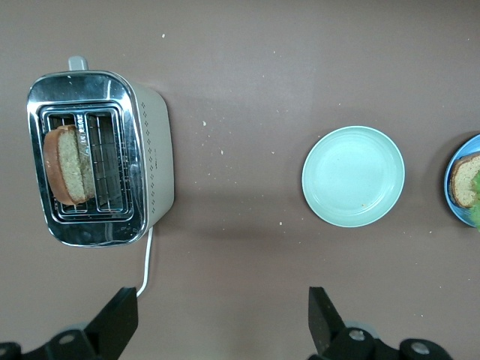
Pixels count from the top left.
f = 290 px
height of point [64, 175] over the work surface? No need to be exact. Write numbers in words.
twenty-two centimetres
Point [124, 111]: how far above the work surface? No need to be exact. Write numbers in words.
eighteen centimetres
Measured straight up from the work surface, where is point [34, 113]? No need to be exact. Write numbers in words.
eighteen centimetres
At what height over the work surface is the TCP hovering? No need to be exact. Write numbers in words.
forty-three centimetres
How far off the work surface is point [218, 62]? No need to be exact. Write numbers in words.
zero centimetres
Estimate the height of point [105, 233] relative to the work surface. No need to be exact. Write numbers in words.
eighteen centimetres
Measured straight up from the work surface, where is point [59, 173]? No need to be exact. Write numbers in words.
twenty-three centimetres
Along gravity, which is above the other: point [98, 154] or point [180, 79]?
point [98, 154]
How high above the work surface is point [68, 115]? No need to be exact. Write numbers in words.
eighteen centimetres
